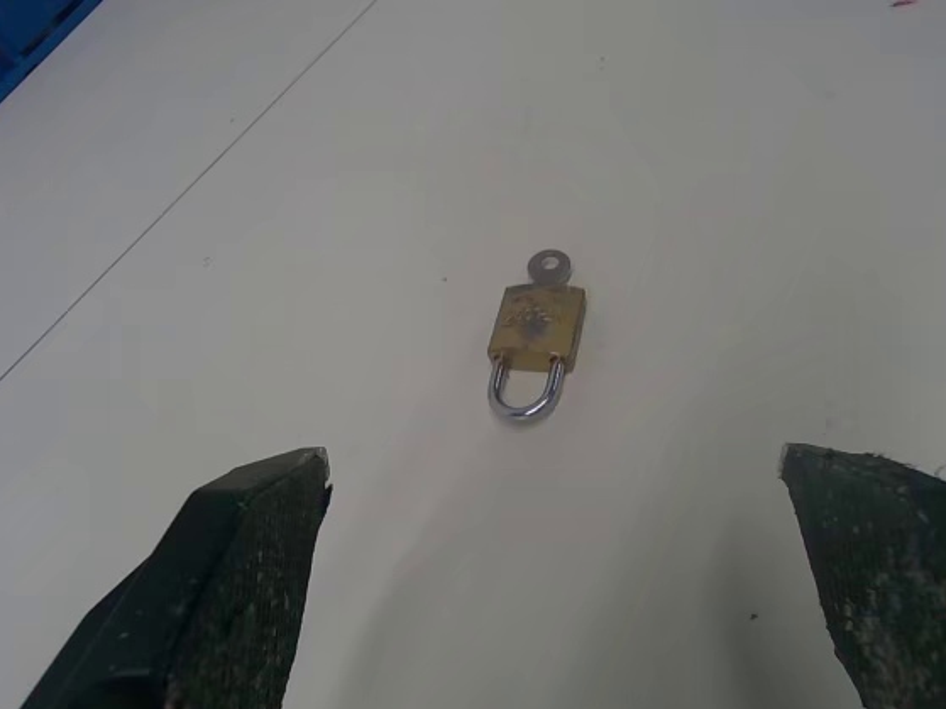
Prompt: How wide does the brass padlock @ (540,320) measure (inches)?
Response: 0.9 in

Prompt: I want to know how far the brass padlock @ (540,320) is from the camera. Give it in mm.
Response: 176 mm

